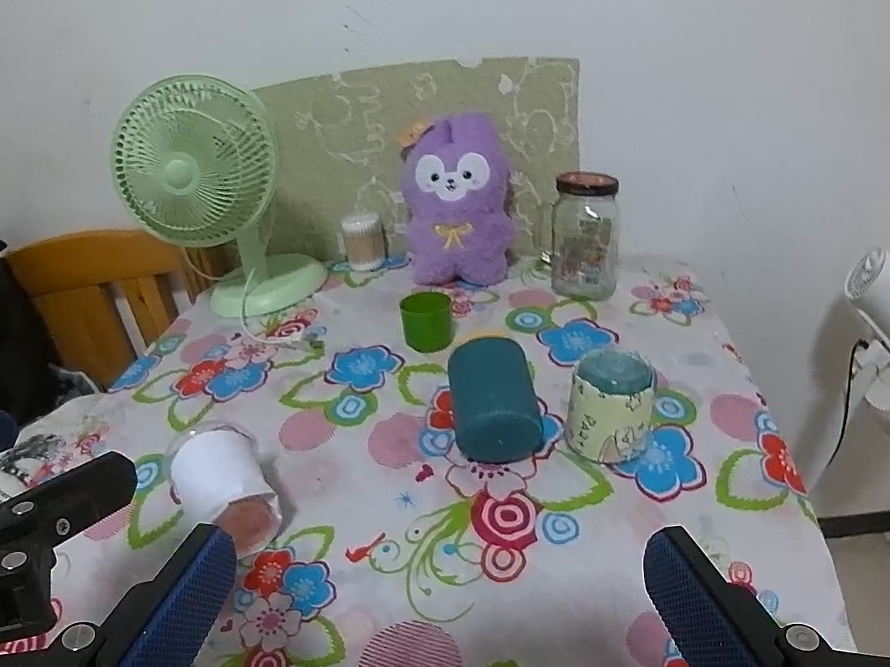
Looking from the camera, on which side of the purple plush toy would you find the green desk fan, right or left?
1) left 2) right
1
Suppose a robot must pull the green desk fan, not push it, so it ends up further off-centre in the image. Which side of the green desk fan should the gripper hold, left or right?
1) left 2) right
1
